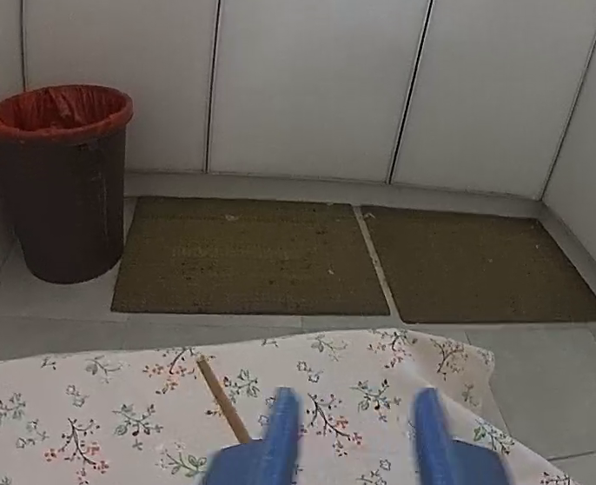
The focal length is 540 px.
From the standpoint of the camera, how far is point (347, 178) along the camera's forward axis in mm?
1182

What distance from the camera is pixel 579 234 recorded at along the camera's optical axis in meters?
1.080

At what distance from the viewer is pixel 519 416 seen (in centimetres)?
77.3

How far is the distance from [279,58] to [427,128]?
0.353m

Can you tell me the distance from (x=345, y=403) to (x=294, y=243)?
2.216ft

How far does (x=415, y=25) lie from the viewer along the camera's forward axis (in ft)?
3.214

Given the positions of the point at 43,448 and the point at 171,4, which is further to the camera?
the point at 171,4

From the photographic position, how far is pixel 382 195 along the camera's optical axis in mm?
1225

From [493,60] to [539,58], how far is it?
0.363ft

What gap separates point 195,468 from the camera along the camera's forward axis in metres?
0.369

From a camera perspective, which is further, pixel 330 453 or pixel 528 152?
pixel 528 152

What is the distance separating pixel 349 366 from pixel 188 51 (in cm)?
74.9

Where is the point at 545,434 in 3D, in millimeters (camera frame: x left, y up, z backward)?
(-386, -301, -742)

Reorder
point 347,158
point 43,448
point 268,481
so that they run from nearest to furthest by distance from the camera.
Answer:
1. point 268,481
2. point 43,448
3. point 347,158

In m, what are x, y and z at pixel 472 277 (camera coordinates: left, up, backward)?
(-0.360, -0.071, -1.071)

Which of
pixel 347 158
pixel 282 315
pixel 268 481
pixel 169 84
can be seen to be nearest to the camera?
pixel 268 481

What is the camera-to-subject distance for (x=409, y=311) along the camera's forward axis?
3.154 feet

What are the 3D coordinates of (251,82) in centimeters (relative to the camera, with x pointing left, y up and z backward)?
(9.6, 31.6, -102.8)

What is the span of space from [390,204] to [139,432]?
0.954 metres

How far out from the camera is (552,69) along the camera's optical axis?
104.0 cm

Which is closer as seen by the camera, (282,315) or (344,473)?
(344,473)

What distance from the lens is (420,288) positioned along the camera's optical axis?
1.027 metres

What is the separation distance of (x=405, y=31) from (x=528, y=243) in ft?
1.921
